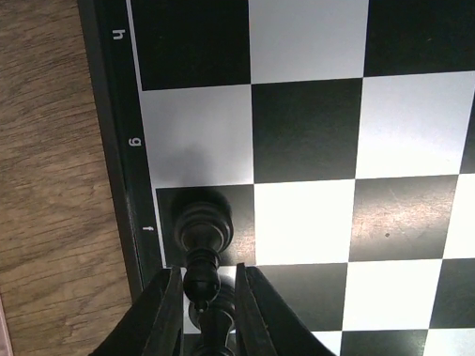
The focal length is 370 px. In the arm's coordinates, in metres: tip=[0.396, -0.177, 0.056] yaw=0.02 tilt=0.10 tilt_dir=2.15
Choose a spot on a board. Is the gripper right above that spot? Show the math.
Board: pixel (309, 73)
Spot straight below the gripper: (210, 283)
Offset right in the picture: about 0.027 m
Offset up in the picture: about 0.050 m
Picture right, in the arm's axes = (cos(yaw), sin(yaw)) = (cos(0.02), sin(0.02)) = (1.000, 0.020)
Picture up, in the arm's axes = (-sin(yaw), cos(yaw)) = (-0.020, 1.000)
Move = offset right * picture right + offset up * picture up = 0.027 * (1.000, 0.020) + 0.050 * (-0.020, 1.000) = (0.026, 0.051) m
Goal = tip + move = (0.396, -0.177) + (0.026, 0.051) = (0.422, -0.126) m
Length of the move = sqrt(0.026^2 + 0.051^2) = 0.057 m
Lined up (within 0.02 m)? 0.057 >= 0.02, so no
